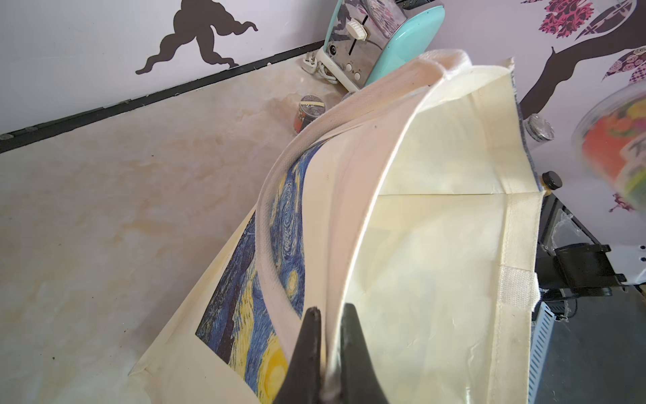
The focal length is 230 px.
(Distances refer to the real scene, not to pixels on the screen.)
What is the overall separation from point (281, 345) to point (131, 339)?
291 mm

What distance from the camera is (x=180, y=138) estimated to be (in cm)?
39.5

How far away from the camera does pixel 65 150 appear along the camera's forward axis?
1.091 ft

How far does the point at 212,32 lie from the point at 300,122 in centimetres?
23.1

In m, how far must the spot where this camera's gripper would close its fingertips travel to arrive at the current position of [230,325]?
0.129

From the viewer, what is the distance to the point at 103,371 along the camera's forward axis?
26.0cm

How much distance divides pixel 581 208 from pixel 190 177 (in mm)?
992

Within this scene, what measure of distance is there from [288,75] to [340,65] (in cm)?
12.7

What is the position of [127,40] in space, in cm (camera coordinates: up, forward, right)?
(22.5, 35.2, -31.1)

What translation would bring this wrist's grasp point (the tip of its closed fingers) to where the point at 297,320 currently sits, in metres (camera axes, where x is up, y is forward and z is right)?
(-0.007, 0.013, -0.013)

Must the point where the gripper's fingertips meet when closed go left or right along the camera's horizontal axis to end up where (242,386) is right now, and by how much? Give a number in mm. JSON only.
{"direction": "left", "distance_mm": 62}

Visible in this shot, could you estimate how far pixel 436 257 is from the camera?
25.0cm

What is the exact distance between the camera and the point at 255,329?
0.501 feet

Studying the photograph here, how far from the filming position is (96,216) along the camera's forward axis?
314 mm

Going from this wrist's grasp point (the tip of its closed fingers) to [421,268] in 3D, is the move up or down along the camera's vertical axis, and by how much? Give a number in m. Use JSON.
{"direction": "down", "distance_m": 0.027}

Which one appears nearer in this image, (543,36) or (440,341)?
(440,341)

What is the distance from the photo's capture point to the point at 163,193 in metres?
0.352

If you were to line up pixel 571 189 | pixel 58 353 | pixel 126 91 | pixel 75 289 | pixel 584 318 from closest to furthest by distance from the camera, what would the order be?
pixel 58 353, pixel 75 289, pixel 126 91, pixel 584 318, pixel 571 189

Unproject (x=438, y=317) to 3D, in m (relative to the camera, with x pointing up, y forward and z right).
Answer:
(-0.123, 0.240, 0.121)

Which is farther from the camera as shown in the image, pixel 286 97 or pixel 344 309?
pixel 286 97

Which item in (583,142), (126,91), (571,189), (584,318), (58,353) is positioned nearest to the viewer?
(58,353)

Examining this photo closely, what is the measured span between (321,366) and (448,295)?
229 mm

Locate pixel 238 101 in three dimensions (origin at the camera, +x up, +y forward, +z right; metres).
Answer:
(0.177, 0.462, -0.178)

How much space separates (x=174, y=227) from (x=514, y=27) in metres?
0.855

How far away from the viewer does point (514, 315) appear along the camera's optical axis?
0.220 metres

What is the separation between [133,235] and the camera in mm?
319
